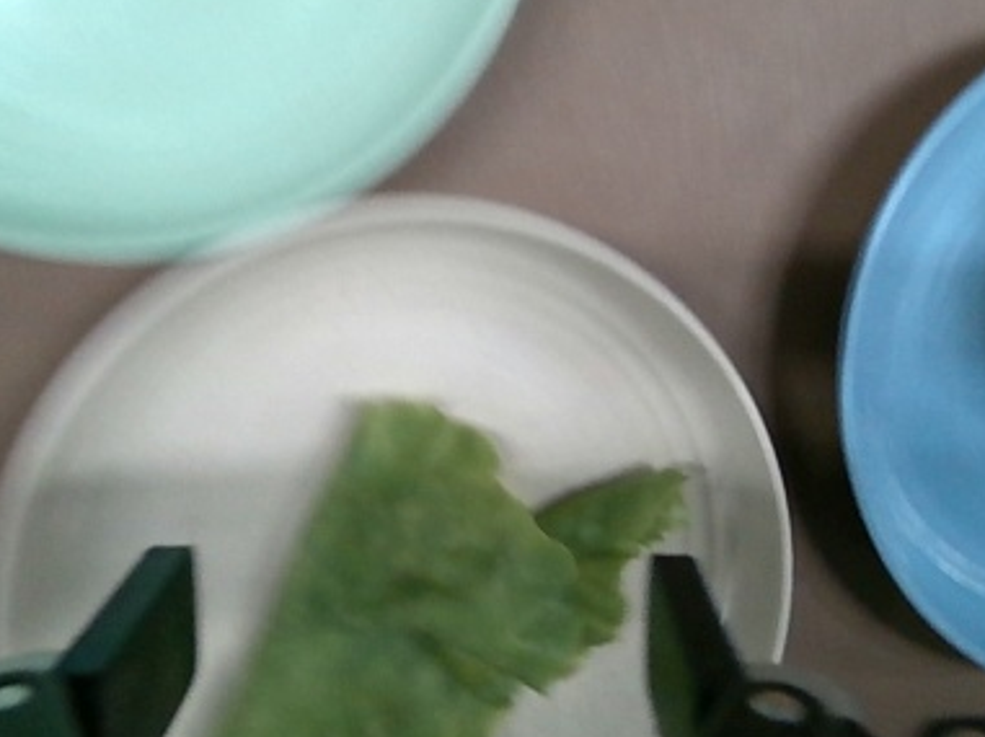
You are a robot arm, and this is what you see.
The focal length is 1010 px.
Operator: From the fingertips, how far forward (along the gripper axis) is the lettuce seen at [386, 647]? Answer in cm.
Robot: Approx. 8.3 centimetres.
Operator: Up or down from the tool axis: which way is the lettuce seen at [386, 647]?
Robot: Down.
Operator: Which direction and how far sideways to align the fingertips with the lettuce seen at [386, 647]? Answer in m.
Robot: Left 0.014 metres.
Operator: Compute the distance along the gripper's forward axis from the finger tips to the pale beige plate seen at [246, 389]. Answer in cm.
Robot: Approx. 8.8 centimetres.
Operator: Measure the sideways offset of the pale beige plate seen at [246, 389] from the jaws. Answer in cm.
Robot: Left 4.9 centimetres.
